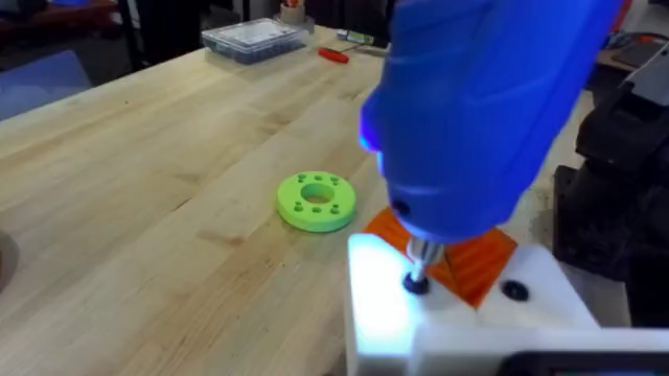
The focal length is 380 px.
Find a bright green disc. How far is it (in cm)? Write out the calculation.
Location: (315, 194)
Edges: (277, 201), (354, 201)
Apparent size = 354 - 277 = 77 px
True size ≈ 8.4 cm
Distance = focal length · true size / apparent size = 380 · 8.4 / 77 = 41.5 cm
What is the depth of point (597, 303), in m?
0.365
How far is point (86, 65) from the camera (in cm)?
266.4
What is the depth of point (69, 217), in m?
0.385
